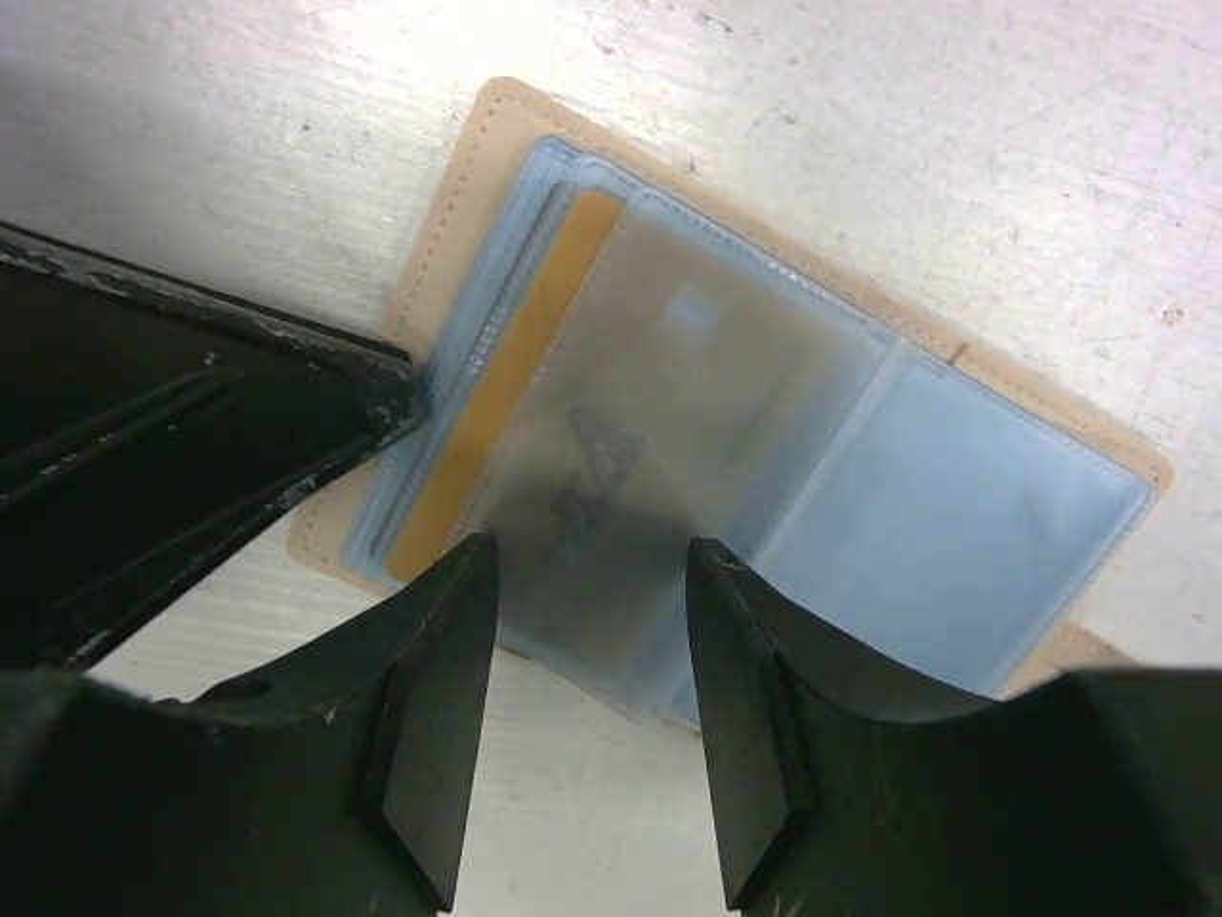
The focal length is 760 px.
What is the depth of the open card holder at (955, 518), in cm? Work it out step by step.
Physical size ≈ 16.4 cm
Edge pixels: (390, 311), (1045, 639)
Size in the image = √((1045 - 390)² + (639 - 311)²) = 733 px
Distance from the camera = focal length × physical size / size in the image = 760 × 16.4 / 733 = 17.0 cm
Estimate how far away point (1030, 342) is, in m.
0.154
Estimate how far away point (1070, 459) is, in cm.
16.2
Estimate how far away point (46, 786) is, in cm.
3.3
